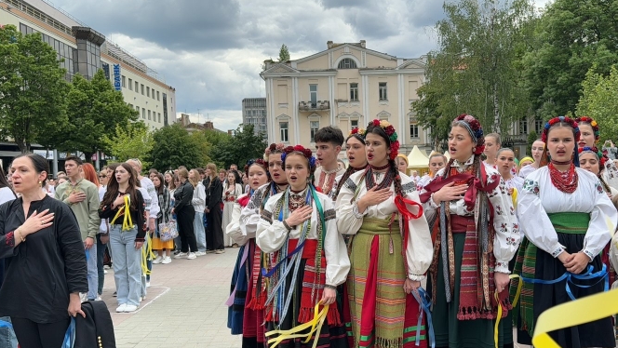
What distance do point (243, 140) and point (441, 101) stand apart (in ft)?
86.1

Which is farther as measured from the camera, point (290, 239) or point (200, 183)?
point (200, 183)

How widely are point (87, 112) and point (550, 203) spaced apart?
36981 mm

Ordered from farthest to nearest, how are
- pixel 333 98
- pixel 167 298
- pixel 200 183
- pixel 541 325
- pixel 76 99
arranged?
pixel 333 98, pixel 76 99, pixel 200 183, pixel 167 298, pixel 541 325

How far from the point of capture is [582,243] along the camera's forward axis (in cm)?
380

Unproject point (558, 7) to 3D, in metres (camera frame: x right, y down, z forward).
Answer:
(17.79, -11.82, 36.82)

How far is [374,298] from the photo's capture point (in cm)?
376

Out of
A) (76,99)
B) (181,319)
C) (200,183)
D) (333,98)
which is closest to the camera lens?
(181,319)

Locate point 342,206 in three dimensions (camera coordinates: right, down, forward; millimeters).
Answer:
(255, 240, 3888)

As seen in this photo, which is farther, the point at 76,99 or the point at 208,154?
the point at 208,154

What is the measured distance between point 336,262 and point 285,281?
0.48 m

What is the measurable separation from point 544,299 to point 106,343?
10.6 ft

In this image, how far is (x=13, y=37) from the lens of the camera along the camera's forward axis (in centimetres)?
2942

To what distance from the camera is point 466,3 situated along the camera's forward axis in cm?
3121

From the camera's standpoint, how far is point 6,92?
28449 mm

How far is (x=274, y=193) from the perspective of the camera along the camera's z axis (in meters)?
4.56

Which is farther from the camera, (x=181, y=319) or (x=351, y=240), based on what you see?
(x=181, y=319)

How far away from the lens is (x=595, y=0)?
35.6m

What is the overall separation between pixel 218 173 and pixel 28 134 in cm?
2060

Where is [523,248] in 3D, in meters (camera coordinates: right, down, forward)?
(1.72, 0.60, 4.13)

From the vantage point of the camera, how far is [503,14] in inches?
1200

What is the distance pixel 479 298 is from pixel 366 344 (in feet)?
2.85

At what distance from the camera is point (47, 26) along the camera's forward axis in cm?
4440
